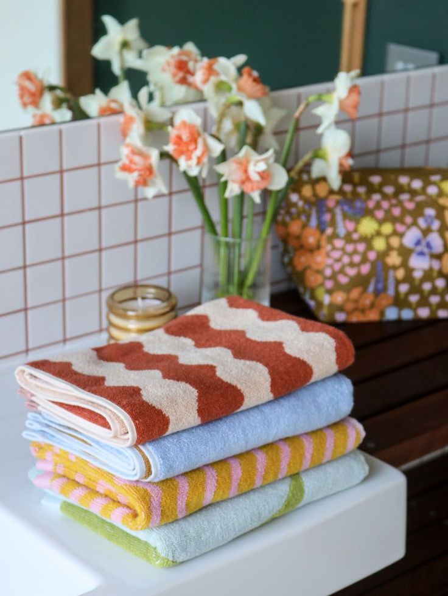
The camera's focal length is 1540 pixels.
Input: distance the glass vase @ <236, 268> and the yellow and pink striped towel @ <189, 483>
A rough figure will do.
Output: 2 feet
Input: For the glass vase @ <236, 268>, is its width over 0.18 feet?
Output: Yes
